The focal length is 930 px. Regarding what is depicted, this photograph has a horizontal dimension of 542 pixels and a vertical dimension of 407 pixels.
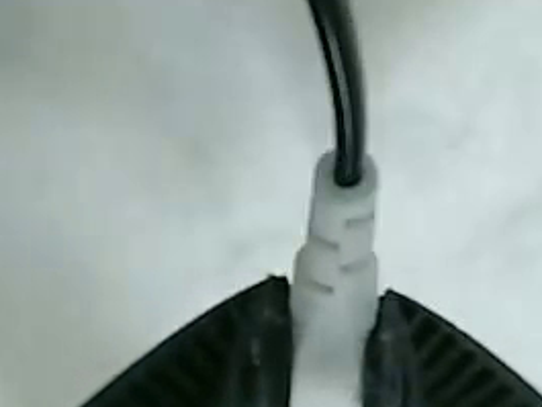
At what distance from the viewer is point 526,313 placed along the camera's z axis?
16.9 centimetres

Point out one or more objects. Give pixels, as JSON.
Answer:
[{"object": "white two-prong plug", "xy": [332, 260]}]

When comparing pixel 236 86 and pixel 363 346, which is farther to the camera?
pixel 236 86

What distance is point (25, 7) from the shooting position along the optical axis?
14.6 cm

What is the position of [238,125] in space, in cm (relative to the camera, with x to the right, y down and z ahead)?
(-0.5, -1.3, 15.3)

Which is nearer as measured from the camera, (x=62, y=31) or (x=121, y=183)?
(x=62, y=31)

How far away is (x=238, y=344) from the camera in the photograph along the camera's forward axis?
0.394 ft

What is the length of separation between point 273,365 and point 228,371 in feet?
0.03

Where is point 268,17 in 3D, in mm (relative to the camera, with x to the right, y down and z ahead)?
(0, -27, 137)

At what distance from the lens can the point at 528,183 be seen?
14.7cm

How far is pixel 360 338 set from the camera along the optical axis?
4.99 inches

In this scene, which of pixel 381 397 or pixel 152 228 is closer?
pixel 381 397

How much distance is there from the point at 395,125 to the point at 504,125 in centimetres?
1.7

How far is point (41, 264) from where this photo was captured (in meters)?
0.19

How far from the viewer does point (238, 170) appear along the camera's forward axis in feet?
0.53

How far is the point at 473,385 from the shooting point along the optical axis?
11.1cm

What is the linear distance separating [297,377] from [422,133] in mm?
44
